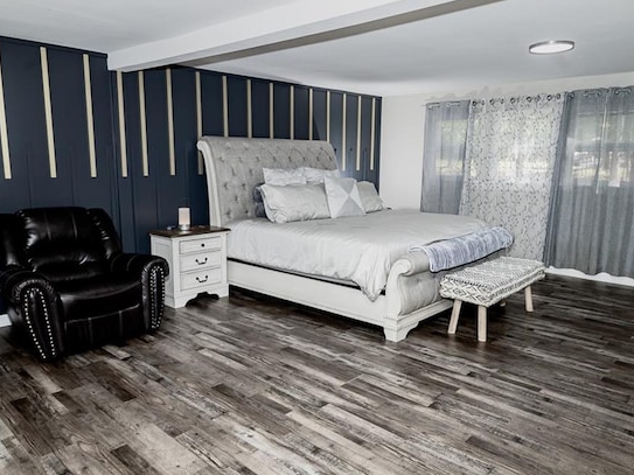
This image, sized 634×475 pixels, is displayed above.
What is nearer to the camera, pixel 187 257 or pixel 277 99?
pixel 187 257

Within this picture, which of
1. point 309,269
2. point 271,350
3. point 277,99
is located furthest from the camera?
point 277,99

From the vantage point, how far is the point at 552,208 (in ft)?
18.6

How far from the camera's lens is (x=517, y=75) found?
5.24 m

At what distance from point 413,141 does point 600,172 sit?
96.9 inches

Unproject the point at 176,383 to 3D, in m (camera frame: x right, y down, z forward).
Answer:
(-0.84, 0.87, 2.89)

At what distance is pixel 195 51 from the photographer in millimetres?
3527

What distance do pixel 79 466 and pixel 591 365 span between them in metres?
3.05

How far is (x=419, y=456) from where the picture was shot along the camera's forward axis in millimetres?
2200

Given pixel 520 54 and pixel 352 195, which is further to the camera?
pixel 352 195

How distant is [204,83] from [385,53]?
1.92 m

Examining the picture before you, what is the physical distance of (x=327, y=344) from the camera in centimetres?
355

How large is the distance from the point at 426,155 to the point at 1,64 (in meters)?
4.97

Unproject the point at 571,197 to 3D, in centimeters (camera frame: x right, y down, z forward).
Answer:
(290, -45, 554)

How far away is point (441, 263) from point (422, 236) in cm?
37

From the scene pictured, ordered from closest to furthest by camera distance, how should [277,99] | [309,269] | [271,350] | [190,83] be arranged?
[271,350], [309,269], [190,83], [277,99]

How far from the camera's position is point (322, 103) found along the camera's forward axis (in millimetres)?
6355

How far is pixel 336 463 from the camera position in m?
2.14

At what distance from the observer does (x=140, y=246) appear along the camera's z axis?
4696 millimetres

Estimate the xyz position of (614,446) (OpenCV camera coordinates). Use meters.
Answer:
(1.40, 0.98, 2.29)

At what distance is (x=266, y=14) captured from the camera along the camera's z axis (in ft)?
9.89

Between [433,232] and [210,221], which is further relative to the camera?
[210,221]

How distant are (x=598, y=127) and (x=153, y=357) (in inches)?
199
